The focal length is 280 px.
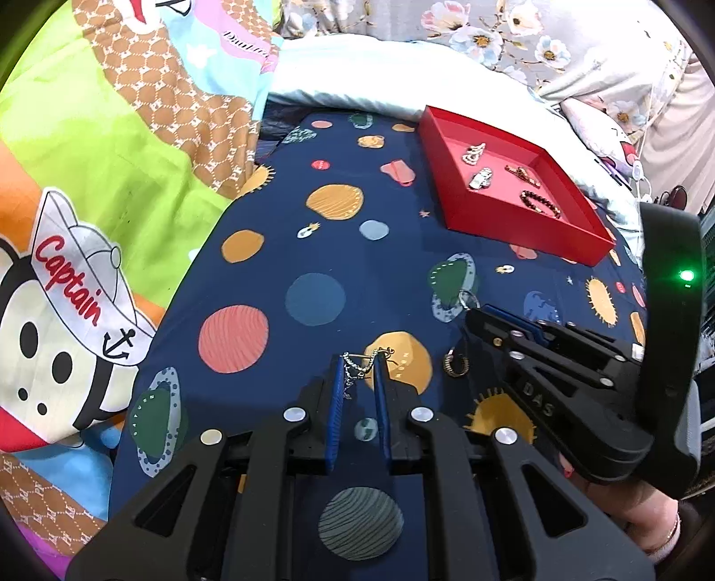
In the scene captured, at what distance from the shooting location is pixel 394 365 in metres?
0.169

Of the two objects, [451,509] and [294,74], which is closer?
[451,509]

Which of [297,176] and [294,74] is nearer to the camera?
[297,176]

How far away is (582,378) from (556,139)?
2.480ft

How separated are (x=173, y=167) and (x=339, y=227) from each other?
189mm

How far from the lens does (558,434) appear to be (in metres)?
0.073

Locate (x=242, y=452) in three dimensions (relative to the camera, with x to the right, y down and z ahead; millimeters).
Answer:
(-31, 44, 60)

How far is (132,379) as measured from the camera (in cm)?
15.7

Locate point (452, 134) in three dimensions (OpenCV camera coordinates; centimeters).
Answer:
(15.3, -25.0, 37.2)

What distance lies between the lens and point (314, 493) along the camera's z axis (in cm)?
11.9

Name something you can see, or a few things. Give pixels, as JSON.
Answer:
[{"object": "colourful cartoon-monkey blanket", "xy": [90, 201]}, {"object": "gold hoop earring", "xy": [456, 364]}, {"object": "thin silver chain earring", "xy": [358, 368]}]

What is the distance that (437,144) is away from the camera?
0.921 feet

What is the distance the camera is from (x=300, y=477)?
0.405 feet

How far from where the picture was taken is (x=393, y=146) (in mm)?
328

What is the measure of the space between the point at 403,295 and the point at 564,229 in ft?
0.651

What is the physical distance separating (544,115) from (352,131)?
3.034 ft

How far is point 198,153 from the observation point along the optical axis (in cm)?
24.9

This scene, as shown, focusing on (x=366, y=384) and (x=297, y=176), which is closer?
(x=366, y=384)
